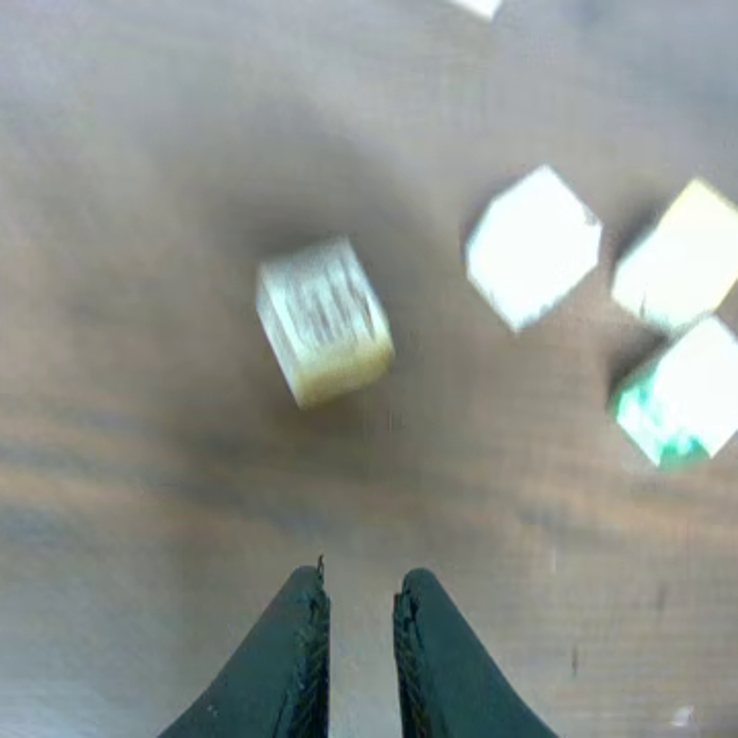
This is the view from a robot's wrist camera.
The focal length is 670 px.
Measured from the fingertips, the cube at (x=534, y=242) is 0.161 m away.
